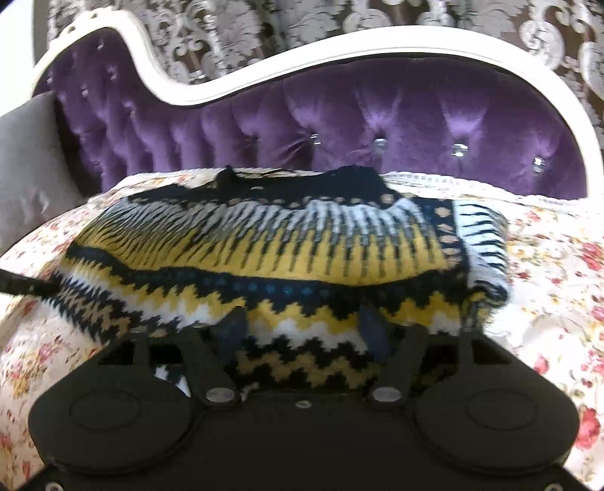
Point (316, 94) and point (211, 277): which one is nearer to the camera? Point (211, 277).
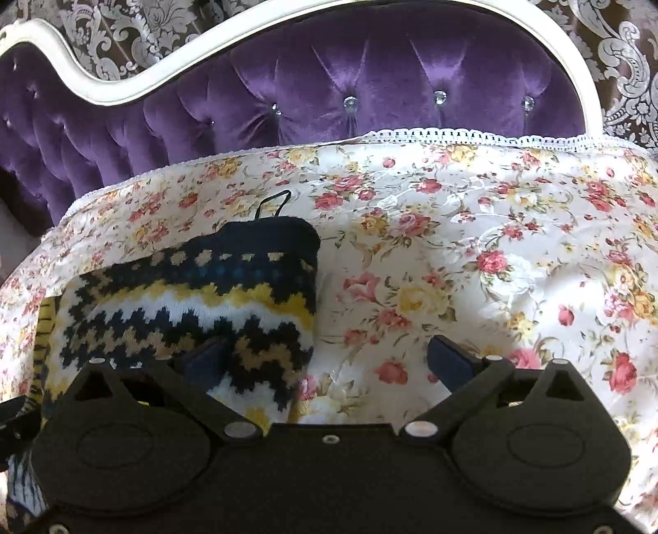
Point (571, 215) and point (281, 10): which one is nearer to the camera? Point (571, 215).
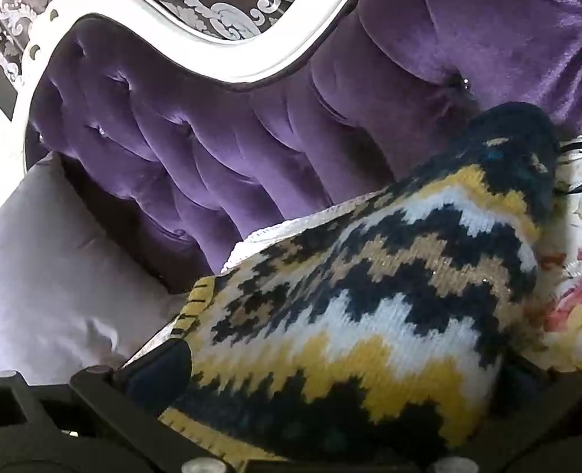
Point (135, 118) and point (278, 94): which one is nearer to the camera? Point (278, 94).
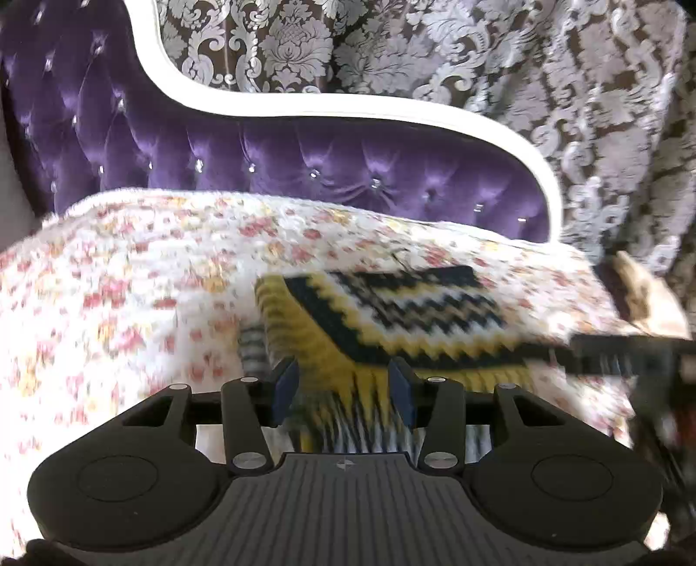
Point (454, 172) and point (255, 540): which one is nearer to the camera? Point (255, 540).
